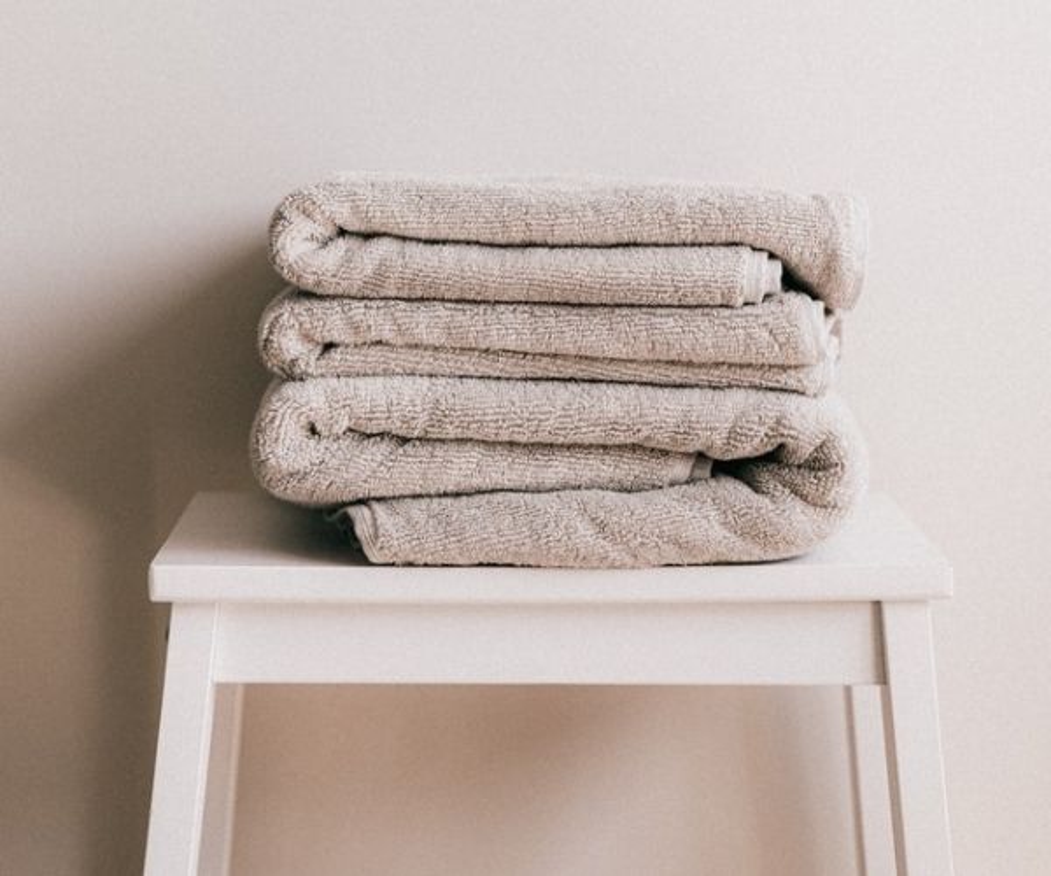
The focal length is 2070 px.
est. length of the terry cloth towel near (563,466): 27.9 cm
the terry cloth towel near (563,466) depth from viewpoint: 95.9 cm
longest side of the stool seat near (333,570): 36.1 cm
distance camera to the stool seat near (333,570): 94.2 cm
